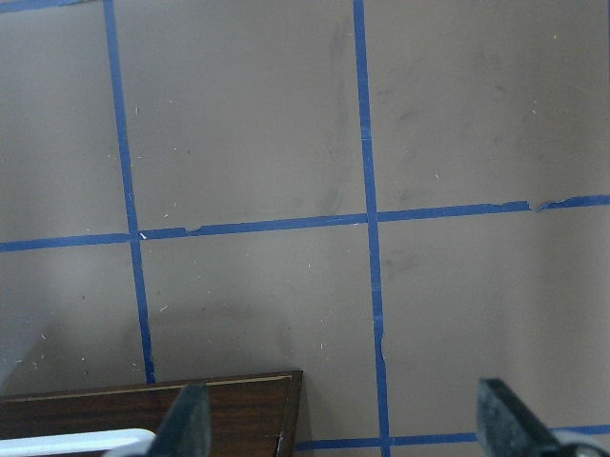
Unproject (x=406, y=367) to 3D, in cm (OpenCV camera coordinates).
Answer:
(10.4, 14.3, 45.8)

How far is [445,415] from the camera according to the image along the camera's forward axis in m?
0.461

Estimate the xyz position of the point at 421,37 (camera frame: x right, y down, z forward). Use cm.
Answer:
(10.9, -18.3, 41.9)

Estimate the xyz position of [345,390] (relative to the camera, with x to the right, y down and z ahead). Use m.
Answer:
(0.041, 0.168, 0.463)

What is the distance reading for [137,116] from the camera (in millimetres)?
440

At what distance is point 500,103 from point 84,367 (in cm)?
50.5

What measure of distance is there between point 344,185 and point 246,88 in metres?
0.135

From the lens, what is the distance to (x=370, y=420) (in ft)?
1.528

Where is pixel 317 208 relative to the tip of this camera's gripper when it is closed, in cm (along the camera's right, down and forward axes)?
(-0.1, -7.9, 28.2)

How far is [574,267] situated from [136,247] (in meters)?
0.441

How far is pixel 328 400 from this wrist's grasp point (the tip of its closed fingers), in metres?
0.328

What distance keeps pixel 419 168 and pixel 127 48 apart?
31.0cm

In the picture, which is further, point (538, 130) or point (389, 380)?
point (389, 380)

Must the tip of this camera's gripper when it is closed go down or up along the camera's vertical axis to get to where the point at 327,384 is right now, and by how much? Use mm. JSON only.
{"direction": "down", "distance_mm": 104}

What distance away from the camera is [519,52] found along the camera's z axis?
0.416 metres

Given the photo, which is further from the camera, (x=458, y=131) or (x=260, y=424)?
(x=458, y=131)

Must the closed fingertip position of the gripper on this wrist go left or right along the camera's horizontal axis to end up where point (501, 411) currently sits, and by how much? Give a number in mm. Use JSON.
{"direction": "right", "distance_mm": 44}

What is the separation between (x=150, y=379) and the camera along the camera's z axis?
0.472 meters

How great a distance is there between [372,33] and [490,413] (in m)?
0.376

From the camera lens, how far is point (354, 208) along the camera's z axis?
441 millimetres

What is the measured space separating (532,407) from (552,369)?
1.74 inches

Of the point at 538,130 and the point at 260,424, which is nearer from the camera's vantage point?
the point at 260,424

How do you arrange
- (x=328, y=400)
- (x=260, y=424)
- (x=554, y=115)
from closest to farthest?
(x=260, y=424)
(x=554, y=115)
(x=328, y=400)

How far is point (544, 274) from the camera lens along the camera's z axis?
1.444ft

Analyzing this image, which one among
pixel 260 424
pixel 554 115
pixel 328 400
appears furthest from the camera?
pixel 328 400

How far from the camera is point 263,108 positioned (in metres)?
0.434

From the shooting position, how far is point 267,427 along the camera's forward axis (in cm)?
36.8
